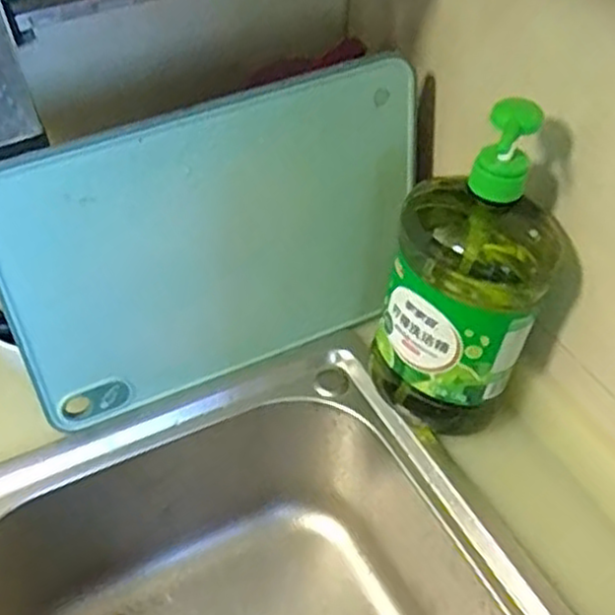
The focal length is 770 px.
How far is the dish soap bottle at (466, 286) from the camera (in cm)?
57.9
